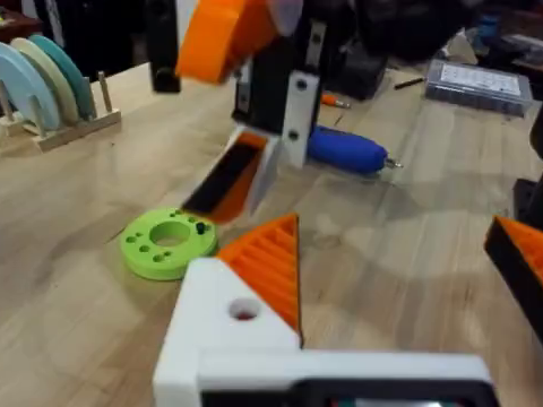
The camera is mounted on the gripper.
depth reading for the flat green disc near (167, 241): 16.4 inches.
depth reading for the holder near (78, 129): 22.5 inches.
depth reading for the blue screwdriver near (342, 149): 20.8 inches.
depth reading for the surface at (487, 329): 13.7 inches.
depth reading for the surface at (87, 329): 13.1 inches.
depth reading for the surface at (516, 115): 29.7 inches.
